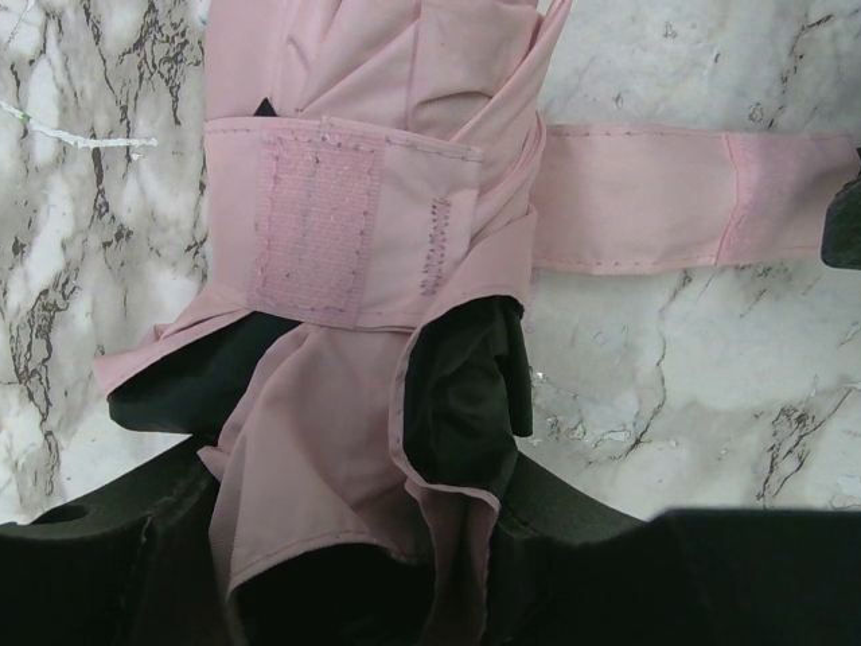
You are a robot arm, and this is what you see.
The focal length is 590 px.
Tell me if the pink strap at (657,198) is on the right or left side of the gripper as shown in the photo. Right
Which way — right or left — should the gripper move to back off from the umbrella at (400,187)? Left
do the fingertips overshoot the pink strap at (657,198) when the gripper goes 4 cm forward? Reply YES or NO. YES
